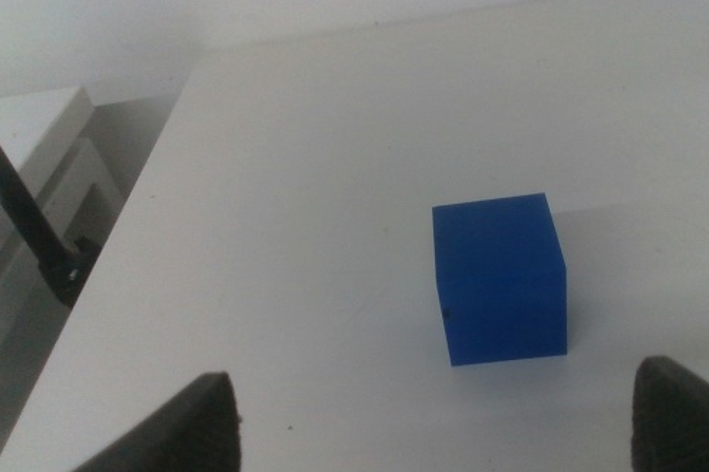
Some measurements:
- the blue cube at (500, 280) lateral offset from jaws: Right by 2.5 centimetres
